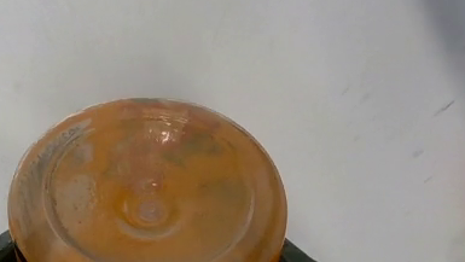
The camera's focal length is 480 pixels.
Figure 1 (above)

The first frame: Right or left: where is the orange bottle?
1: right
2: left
2
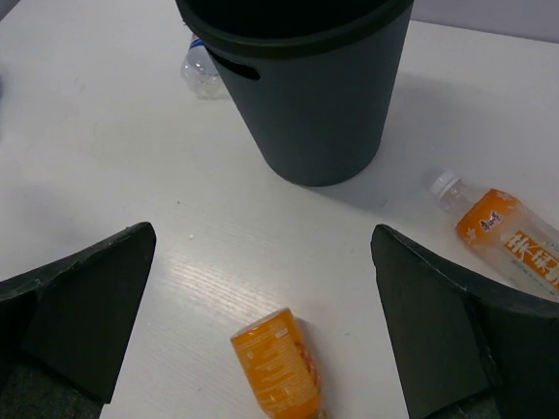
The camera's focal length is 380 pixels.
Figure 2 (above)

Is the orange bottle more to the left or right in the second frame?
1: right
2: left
1
